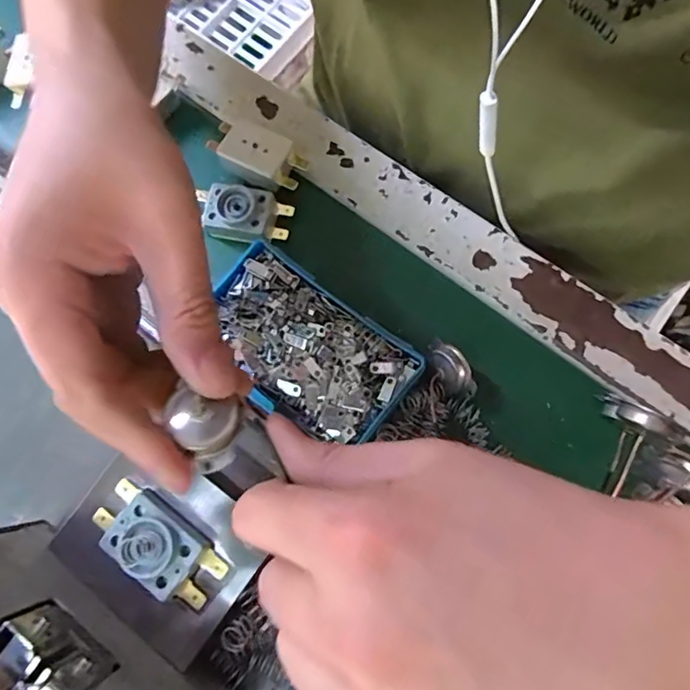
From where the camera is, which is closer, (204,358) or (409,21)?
(204,358)

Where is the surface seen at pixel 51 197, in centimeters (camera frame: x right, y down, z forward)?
(-8.7, -4.4, 15.6)

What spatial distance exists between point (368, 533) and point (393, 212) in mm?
217

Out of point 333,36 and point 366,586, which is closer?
point 366,586

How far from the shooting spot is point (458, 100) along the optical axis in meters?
0.282

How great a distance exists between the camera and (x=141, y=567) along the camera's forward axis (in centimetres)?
21.1

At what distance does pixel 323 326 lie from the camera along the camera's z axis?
0.922 ft

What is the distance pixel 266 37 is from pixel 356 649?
0.666 meters

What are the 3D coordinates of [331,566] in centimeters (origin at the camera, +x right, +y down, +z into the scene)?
(-0.3, 5.5, 13.0)

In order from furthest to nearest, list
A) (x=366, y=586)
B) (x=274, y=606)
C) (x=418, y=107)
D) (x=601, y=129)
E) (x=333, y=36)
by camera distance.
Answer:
(x=333, y=36) > (x=418, y=107) > (x=601, y=129) > (x=274, y=606) > (x=366, y=586)

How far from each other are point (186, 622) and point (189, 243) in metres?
0.156

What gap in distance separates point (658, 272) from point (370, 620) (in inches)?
11.20

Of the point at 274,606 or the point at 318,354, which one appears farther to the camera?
the point at 318,354

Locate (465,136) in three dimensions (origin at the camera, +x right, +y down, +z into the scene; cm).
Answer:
(6.8, -11.7, 29.4)

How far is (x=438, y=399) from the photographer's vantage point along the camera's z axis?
0.269m

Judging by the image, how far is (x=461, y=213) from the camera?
302 mm

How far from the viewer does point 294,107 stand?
0.329 m

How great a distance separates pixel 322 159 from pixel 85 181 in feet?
0.597

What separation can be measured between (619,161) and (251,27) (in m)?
0.510

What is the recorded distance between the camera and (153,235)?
0.162 meters

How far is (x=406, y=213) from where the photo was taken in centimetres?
30.5

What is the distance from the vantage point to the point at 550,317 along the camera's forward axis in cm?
28.4

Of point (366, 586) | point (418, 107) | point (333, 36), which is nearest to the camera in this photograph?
point (366, 586)
